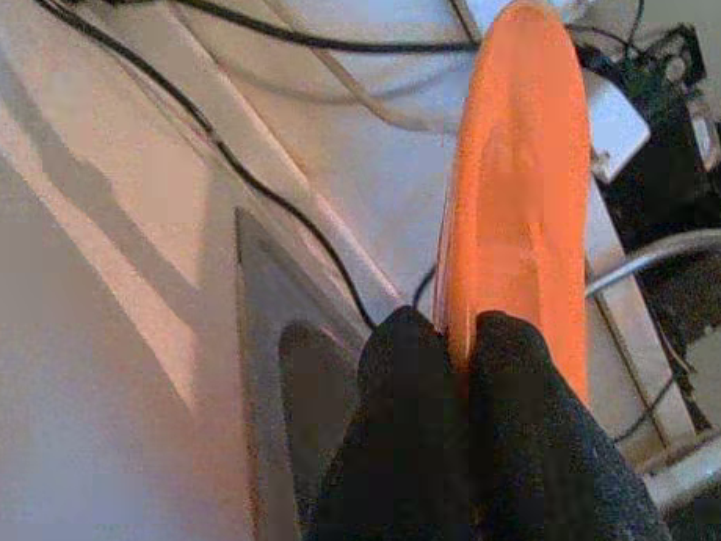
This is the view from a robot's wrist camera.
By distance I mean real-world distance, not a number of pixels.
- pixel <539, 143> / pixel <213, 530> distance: 166 mm.
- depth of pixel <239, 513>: 230 mm.
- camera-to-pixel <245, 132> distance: 482 mm.
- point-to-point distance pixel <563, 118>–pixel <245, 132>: 320 mm.
